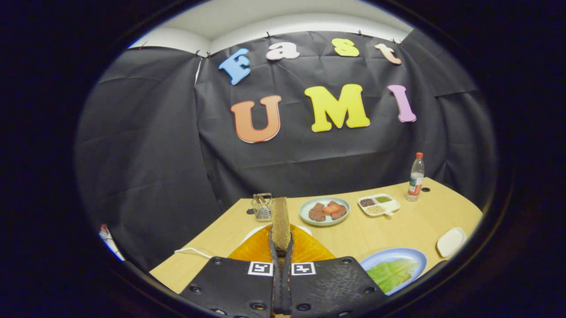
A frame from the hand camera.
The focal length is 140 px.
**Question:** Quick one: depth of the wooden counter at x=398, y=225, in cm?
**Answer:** 31.6 centimeters.

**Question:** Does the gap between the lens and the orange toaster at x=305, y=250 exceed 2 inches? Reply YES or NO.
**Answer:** YES.

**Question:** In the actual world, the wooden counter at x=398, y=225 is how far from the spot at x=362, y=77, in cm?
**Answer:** 98.7 centimeters.

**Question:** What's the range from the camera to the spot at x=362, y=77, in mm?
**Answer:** 691 millimeters.

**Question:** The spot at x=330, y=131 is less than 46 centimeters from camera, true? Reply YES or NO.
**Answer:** NO.

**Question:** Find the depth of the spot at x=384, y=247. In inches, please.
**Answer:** 9.6 inches.

